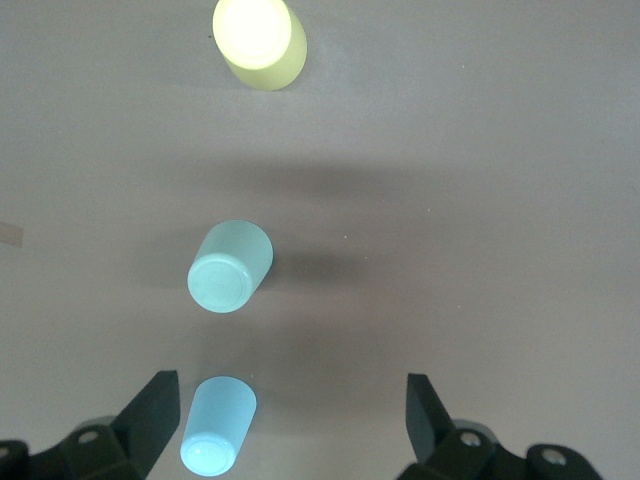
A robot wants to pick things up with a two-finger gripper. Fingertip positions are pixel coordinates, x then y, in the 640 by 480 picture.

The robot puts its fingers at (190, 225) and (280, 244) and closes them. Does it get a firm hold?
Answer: No

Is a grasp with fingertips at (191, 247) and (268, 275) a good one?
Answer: Yes

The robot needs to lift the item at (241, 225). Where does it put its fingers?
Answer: [[188, 245], [267, 287]]

